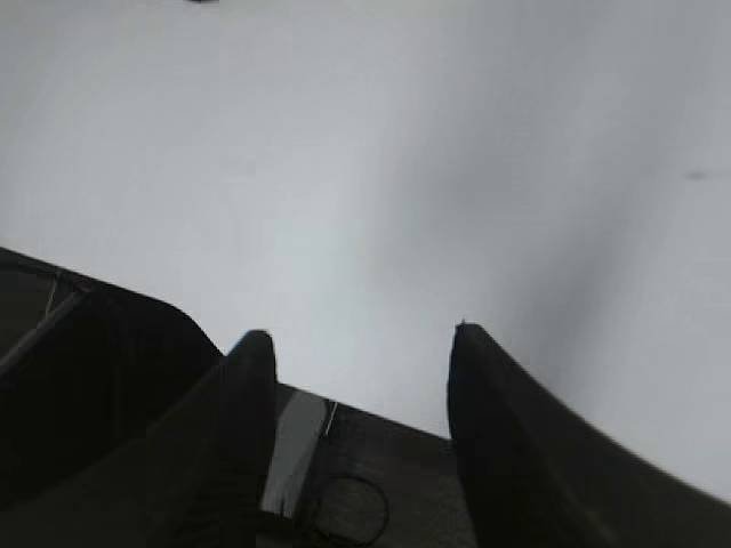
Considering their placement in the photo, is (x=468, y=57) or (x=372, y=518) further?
(x=372, y=518)

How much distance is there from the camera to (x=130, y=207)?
0.33m

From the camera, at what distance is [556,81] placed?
0.953ft

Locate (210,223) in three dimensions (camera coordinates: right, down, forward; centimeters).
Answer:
(-9.0, -1.7, 32.3)

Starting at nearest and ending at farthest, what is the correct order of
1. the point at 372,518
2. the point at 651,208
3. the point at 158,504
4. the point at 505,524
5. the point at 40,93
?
1. the point at 158,504
2. the point at 505,524
3. the point at 651,208
4. the point at 40,93
5. the point at 372,518

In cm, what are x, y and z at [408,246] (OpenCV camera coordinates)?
(2.2, -0.4, 30.9)

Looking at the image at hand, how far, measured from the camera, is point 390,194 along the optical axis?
308 millimetres

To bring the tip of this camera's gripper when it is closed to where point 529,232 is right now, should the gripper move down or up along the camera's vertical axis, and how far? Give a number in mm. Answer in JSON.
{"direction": "up", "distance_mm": 37}

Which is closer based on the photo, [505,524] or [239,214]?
[505,524]

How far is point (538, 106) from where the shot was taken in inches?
11.54

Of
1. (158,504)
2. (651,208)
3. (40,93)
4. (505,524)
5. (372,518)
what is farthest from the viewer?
(372,518)

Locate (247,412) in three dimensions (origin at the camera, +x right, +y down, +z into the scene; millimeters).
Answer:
(-20, 27, 95)

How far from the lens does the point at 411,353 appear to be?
315 mm

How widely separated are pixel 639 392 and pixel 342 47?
9.60 inches

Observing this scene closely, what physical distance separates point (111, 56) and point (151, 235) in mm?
103

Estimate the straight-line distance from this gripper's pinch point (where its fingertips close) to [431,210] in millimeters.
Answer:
194

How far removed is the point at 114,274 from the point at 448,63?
22.6 centimetres

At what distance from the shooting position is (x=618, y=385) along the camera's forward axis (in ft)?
0.99

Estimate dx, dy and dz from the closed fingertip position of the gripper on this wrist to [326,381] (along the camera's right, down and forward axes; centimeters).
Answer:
(-2.3, 4.9, 20.2)

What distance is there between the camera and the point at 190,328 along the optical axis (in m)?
0.33

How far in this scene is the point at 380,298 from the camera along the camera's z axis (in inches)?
12.38

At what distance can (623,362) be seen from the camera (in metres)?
0.30

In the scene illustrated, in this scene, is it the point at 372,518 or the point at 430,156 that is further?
the point at 372,518

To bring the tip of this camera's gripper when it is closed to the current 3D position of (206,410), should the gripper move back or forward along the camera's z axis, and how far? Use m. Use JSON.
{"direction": "back", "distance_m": 0.036}

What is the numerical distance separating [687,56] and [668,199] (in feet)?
0.23

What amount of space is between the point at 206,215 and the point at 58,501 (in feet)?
0.89

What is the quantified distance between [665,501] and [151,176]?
31.4 centimetres
